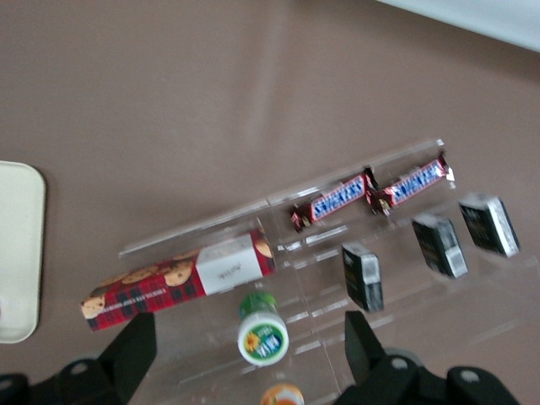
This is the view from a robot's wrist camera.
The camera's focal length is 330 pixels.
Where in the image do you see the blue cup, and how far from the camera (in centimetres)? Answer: This photo doesn't show any blue cup.
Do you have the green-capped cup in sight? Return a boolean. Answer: true
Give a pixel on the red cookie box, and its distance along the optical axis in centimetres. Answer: (181, 281), 39.6 centimeters
